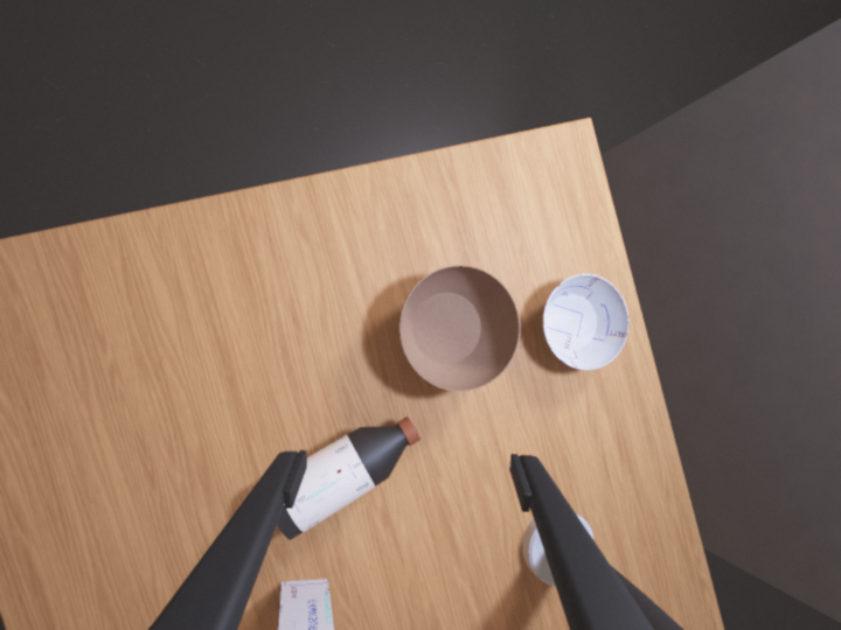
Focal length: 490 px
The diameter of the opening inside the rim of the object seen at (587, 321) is 11 centimeters.
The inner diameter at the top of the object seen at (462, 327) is 14 centimeters.
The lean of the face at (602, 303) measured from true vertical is 37 degrees.
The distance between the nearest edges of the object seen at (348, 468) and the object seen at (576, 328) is 19 centimeters.
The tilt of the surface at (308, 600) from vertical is 0 degrees.
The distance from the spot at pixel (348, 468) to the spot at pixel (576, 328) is 33 centimeters.
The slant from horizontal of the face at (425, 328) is 0 degrees.
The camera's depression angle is 76 degrees.
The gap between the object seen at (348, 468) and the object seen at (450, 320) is 5 centimeters.
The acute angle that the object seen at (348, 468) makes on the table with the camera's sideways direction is 29 degrees.
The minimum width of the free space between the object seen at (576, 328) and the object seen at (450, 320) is 4 centimeters.
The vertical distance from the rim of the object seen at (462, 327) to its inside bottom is 5 centimeters.
